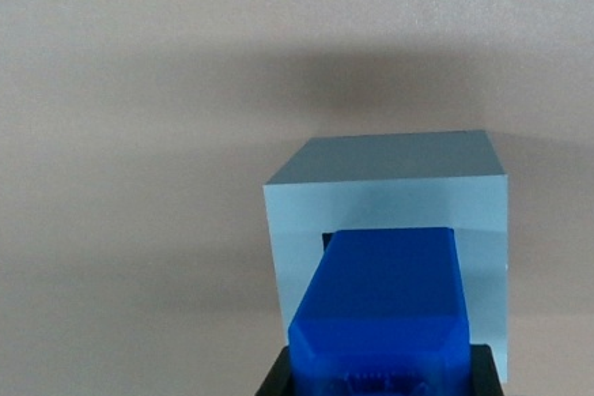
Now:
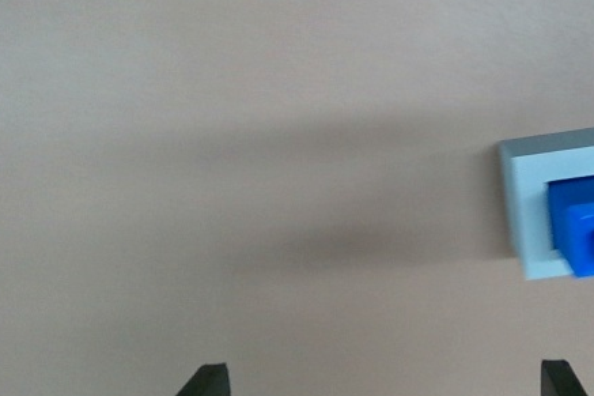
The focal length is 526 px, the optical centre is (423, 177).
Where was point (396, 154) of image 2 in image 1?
[143, 144]
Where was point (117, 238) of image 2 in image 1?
out of view
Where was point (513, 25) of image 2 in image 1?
out of view
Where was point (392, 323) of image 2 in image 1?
[151, 389]
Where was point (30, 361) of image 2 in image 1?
out of view
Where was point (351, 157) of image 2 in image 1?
[72, 141]
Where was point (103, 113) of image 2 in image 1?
out of view
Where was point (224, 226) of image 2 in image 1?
out of view
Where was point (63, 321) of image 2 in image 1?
out of view
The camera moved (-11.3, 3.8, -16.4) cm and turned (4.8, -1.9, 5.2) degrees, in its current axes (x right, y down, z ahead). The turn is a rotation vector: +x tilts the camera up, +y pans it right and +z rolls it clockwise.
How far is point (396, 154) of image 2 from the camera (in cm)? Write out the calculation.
Match in image 1: (143, 144)
Lens distortion: small
Corrected for the turn = (143, 144) rotated by (-4.8, 1.9, -5.2) degrees = (165, 213)
Shift in x = 165 - 396 = -231 px
Pixels from centre = 165 - 423 = -258 px
Depth = (focal length * move right - pixels from centre * move ahead) / shift = (526 * (-11.3) - (-258) * (-16.4)) / (-231) = (-5943.8 - 4231.2) / (-231) = -10175 / (-231) = 44.0 cm
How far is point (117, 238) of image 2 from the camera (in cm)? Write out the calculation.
Match in image 1: out of view, so can't triangulate
Depth: about 46.0 cm
